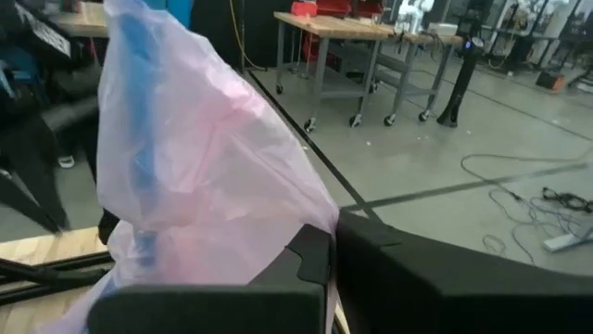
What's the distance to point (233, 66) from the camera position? It's roughly 470.0 centimeters from the lens.
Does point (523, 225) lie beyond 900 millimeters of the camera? Yes
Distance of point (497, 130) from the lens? Roughly 372.4 centimeters.
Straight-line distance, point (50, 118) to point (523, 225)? I'd say 274.0 centimeters.
